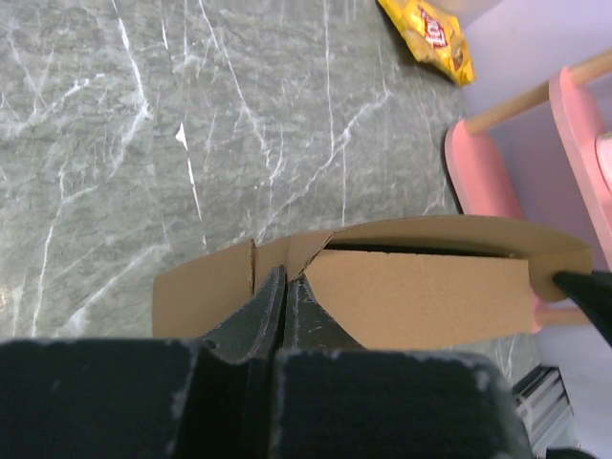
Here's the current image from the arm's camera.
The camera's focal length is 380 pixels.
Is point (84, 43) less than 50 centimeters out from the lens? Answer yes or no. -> Yes.
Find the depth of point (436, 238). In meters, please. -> 0.223 meters.
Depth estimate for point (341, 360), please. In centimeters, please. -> Estimated at 3.3 centimeters.
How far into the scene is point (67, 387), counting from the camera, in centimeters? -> 3.2 centimeters.
